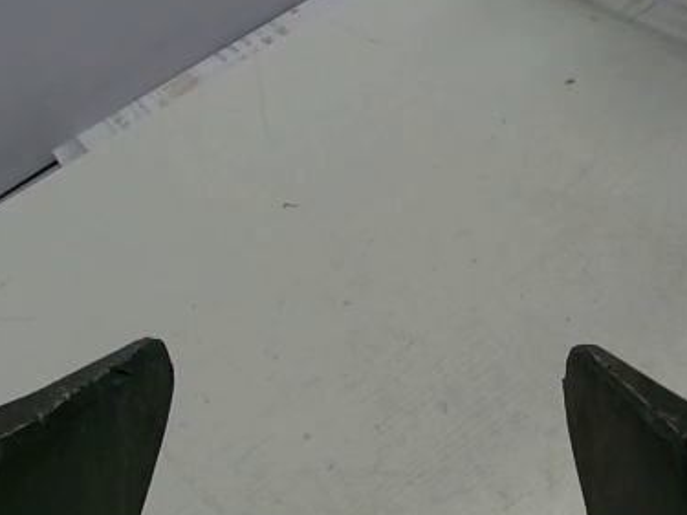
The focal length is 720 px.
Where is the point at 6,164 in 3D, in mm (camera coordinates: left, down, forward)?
(264, -73, 582)

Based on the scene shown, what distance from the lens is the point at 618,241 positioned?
390mm

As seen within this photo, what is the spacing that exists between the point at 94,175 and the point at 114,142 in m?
0.04

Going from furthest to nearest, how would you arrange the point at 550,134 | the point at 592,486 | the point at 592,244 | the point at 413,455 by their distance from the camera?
the point at 550,134 > the point at 592,244 > the point at 413,455 > the point at 592,486

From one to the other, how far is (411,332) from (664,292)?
133 millimetres

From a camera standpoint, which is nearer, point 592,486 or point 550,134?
point 592,486

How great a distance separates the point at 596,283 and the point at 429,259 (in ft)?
0.31

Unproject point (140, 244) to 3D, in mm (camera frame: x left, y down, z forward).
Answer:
(132, -8, 481)

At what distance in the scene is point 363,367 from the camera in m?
0.38

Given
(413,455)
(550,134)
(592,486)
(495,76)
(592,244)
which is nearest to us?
(592,486)

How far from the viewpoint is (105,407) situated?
120 millimetres

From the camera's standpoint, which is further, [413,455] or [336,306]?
[336,306]

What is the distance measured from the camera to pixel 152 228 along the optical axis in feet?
1.60

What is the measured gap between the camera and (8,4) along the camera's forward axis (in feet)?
1.71

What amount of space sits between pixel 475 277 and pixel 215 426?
16.1 cm

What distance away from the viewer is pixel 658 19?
1.646ft

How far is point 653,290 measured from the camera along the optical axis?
36.4cm

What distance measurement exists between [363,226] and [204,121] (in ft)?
0.59

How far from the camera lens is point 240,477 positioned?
0.35 meters

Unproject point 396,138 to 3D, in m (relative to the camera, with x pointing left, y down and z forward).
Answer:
(-0.036, -0.080, 0.487)

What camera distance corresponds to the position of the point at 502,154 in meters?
0.45

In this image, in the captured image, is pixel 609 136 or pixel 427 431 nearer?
pixel 427 431

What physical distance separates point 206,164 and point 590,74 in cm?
27.3
